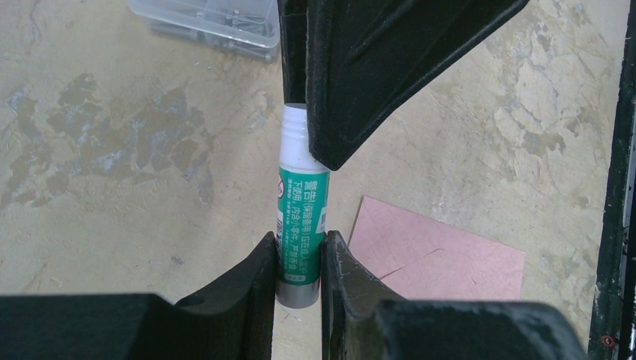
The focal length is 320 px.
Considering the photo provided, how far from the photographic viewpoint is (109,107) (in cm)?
29.2

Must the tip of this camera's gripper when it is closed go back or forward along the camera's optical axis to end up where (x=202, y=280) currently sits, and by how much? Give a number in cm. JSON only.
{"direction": "forward", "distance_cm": 11.9}

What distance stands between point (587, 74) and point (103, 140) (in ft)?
1.67

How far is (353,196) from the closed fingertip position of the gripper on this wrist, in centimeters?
15.5

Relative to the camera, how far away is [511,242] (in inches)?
11.99

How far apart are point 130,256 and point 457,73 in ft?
1.18

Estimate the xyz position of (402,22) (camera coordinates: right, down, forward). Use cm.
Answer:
(2.2, -4.5, 9.0)

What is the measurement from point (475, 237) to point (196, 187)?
10.22 inches

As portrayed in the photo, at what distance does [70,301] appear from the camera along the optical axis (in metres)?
0.03

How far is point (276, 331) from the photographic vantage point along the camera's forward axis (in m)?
0.09

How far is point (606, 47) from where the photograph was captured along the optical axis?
37.3cm

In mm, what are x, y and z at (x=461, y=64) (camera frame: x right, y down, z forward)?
(149, -128, 345)

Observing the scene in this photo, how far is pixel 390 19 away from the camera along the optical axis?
3.50 inches

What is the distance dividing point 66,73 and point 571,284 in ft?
1.68

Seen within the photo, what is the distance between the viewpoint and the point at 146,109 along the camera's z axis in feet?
0.97

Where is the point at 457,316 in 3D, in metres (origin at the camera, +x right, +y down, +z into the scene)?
(0.014, 0.014, 0.033)

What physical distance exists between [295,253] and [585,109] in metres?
0.39

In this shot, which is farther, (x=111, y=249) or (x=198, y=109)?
(x=198, y=109)

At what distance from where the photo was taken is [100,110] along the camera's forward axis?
29.1 cm

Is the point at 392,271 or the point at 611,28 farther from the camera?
the point at 611,28

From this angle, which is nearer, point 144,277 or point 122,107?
point 144,277

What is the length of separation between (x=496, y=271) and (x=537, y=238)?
5.7 centimetres

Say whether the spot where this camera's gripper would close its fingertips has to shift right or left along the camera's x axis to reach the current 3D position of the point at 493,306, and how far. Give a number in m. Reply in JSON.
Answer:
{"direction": "right", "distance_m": 0.026}

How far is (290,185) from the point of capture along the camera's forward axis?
118 mm

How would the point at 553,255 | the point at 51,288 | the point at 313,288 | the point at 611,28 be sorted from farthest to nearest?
1. the point at 611,28
2. the point at 553,255
3. the point at 51,288
4. the point at 313,288

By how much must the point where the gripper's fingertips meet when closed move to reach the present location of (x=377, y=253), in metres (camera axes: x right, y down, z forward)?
(0.057, 0.039, 0.138)

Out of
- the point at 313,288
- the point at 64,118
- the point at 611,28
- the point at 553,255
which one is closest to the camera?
the point at 313,288
